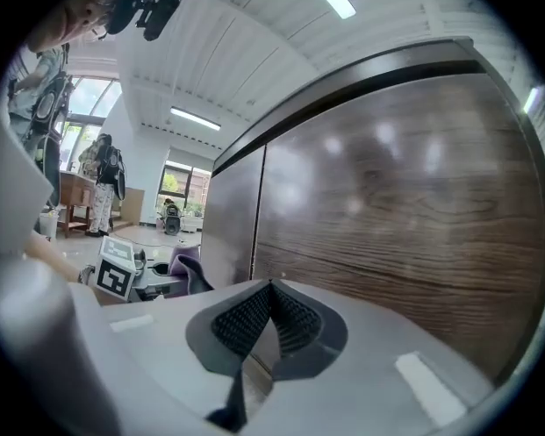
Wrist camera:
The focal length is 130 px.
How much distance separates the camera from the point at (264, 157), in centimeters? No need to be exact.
25
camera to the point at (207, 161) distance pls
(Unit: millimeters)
4175
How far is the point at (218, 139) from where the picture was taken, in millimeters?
3576
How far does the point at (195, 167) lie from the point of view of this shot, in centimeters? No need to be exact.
396
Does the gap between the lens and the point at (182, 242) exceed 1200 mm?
Yes
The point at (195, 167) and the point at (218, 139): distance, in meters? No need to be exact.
1.27
